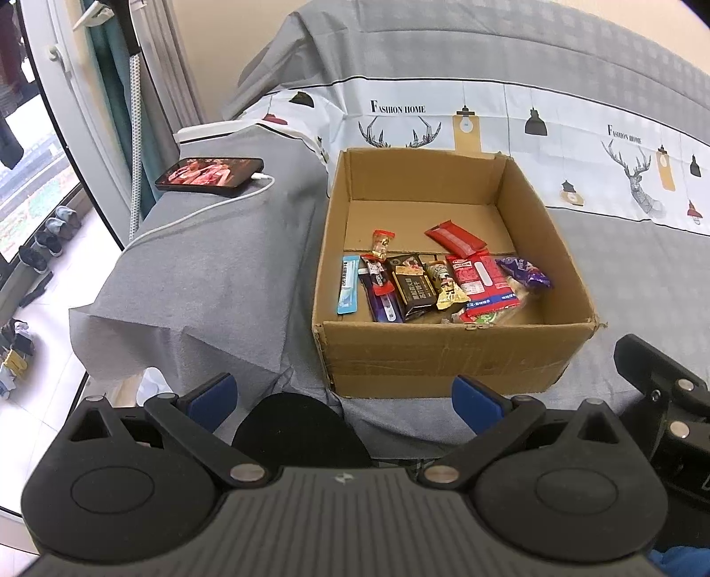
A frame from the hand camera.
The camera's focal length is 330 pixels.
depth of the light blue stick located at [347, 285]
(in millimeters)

~425 mm

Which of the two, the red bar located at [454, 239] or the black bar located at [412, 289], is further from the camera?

the red bar

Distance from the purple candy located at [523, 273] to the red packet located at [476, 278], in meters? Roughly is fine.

~0.06 m

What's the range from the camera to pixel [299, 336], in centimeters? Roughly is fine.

~40 cm

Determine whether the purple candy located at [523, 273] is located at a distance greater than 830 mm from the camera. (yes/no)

no

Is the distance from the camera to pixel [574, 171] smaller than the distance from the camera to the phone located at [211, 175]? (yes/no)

no

